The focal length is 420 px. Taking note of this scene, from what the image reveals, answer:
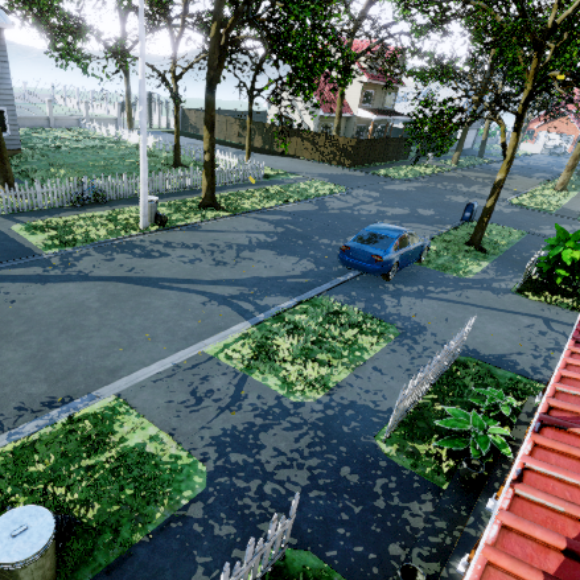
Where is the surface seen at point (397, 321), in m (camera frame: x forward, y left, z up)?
(11.76, -2.80, -0.90)

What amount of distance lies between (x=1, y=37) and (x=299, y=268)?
20.5 metres

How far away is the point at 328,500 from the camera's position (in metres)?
6.03

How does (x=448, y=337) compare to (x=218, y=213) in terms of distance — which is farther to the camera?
(x=218, y=213)

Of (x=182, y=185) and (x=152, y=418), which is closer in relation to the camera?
(x=152, y=418)

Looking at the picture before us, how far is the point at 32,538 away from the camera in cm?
379

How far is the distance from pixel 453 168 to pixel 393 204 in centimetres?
2163

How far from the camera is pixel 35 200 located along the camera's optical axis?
1577cm

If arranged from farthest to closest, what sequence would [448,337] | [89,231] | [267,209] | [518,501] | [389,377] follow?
[267,209]
[89,231]
[448,337]
[389,377]
[518,501]

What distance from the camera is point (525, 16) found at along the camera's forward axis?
15835 millimetres

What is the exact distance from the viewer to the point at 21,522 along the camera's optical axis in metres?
3.92

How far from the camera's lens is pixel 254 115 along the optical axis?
55.0 metres

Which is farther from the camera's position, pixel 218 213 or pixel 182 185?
pixel 182 185

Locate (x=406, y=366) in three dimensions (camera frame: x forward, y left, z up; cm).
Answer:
(973, -255, -175)

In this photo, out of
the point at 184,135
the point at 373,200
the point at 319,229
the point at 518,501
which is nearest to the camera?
the point at 518,501

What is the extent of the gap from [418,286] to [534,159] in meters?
58.7

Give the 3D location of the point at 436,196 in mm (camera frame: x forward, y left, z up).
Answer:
(29727, -9356, 5968)

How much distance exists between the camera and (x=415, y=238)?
1608 centimetres

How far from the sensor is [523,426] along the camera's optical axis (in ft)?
25.2

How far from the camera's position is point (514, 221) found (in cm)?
2571

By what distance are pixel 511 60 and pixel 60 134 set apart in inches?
1218

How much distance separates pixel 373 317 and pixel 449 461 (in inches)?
201

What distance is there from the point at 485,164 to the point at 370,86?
53.0 ft
